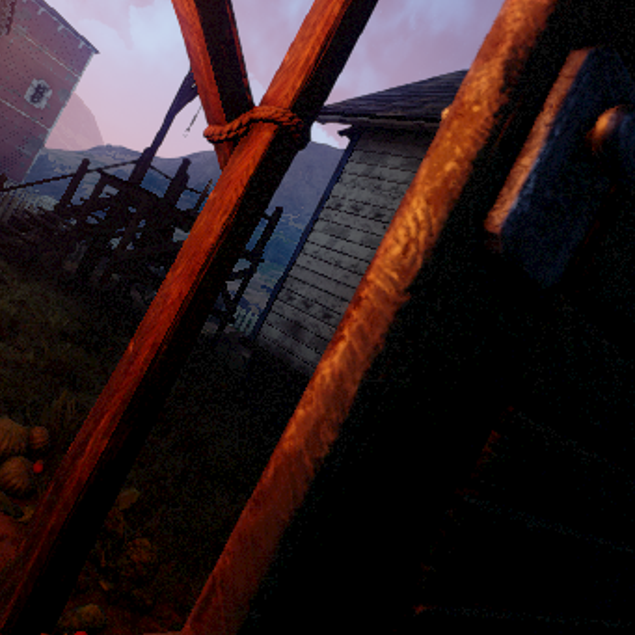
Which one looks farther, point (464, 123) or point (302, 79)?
point (302, 79)

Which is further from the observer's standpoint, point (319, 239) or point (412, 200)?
point (319, 239)

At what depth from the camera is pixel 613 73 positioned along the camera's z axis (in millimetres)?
695

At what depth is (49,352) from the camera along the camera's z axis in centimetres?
579

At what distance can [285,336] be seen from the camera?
30.6 ft

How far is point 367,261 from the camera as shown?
870cm

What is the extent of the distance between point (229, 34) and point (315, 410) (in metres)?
1.60

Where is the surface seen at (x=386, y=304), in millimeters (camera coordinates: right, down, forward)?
(76, -17, 672)

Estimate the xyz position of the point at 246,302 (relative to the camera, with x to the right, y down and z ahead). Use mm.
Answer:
(-3811, -909, 31703)

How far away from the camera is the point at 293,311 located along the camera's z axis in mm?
9406

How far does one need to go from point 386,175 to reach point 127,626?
7430 mm

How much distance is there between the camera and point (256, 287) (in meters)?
39.5

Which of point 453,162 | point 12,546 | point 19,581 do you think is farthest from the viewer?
point 12,546

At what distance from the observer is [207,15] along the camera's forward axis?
181cm

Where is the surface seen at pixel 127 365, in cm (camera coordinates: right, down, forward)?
(-63, 15, 196)

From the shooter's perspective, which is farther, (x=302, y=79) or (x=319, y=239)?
(x=319, y=239)

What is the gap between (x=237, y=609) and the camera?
2.18ft

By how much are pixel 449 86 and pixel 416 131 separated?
204cm

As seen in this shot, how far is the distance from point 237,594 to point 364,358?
293 mm

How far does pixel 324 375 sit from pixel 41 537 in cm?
161

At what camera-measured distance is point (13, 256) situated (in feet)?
36.1

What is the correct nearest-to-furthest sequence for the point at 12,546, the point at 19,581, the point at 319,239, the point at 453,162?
the point at 453,162 → the point at 19,581 → the point at 12,546 → the point at 319,239

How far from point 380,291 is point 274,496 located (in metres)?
0.26
